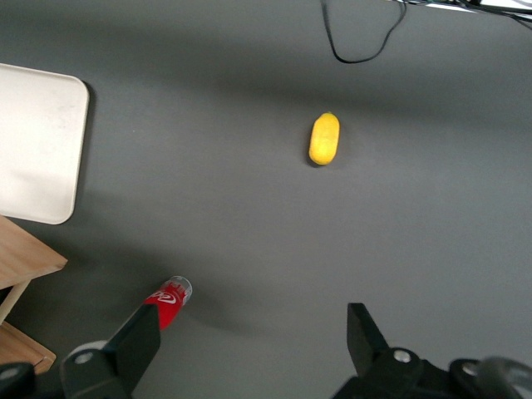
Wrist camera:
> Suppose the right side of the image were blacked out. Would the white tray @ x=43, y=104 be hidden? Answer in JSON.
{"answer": "no"}
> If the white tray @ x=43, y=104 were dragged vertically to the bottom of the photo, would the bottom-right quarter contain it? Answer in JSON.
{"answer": "no"}
